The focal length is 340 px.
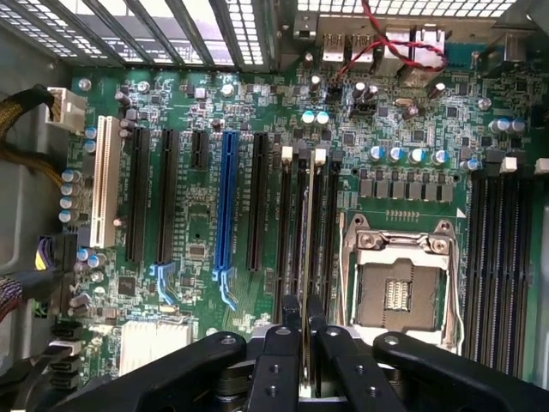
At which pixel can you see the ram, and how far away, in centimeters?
(304, 249), 21.6 centimeters

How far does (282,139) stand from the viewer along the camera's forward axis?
0.738 ft

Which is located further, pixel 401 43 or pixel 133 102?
pixel 133 102

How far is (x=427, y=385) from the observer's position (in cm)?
9.2

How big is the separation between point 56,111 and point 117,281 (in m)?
0.12

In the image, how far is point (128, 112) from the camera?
228 millimetres

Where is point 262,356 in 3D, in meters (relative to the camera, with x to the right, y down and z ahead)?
(-0.003, 0.040, 0.092)

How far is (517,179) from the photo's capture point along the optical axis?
0.21 m

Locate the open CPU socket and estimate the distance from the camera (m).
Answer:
(398, 288), 0.218 m

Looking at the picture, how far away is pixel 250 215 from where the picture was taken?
0.22 meters

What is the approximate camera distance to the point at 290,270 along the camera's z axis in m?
0.22

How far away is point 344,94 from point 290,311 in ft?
0.49

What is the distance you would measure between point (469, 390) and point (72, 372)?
245 millimetres

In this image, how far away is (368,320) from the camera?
21.8 cm

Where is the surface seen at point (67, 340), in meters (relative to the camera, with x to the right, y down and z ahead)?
(-0.141, 0.089, 0.227)

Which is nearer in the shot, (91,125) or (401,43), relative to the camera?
(401,43)

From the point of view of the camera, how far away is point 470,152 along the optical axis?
0.22 metres

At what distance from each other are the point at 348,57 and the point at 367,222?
107 millimetres
